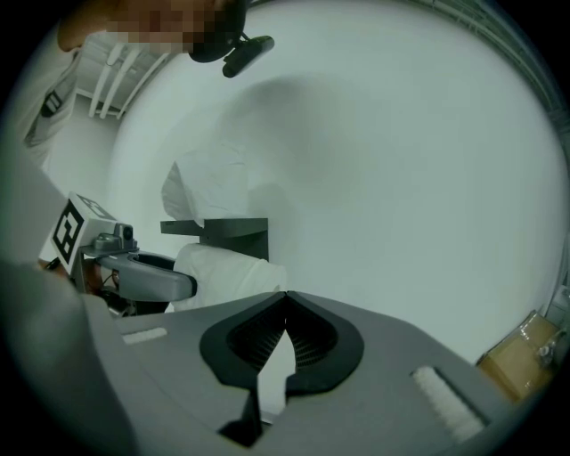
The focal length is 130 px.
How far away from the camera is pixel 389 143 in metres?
0.17

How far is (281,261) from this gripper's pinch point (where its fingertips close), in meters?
0.12

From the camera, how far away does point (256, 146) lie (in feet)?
0.75

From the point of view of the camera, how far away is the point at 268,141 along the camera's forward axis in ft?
0.73

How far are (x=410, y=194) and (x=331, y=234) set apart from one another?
0.14 m

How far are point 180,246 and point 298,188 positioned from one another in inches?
12.42

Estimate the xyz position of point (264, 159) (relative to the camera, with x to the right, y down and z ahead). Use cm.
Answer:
(-3.8, -11.8, 22.5)

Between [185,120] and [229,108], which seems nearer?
[229,108]

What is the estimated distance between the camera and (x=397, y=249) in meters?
0.17

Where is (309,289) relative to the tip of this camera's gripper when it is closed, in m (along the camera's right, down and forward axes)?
(0.046, 0.054, 0.105)

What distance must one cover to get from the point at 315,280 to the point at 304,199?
0.13 m

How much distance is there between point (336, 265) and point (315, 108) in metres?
0.28

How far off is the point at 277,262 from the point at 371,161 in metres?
0.23

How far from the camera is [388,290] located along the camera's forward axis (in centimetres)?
17.7

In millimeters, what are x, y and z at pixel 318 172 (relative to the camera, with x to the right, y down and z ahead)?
(51, -85, 203)

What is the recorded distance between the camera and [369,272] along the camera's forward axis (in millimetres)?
187

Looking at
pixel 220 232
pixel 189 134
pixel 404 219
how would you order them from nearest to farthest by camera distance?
pixel 220 232 → pixel 404 219 → pixel 189 134

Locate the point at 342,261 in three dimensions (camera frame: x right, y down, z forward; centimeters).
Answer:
(8.8, 5.6, 19.8)

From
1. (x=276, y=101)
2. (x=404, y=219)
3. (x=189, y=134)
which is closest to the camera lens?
(x=404, y=219)

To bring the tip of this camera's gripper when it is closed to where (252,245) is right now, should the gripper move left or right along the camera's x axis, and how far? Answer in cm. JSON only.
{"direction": "left", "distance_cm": 5.2}

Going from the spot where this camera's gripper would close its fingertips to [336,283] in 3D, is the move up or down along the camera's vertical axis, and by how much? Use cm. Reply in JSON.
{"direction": "down", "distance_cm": 4.1}

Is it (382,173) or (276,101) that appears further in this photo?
(276,101)

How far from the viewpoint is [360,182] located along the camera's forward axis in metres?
0.19

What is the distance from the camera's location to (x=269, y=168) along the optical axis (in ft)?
0.73

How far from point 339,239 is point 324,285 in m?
0.08

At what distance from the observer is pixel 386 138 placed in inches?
6.68
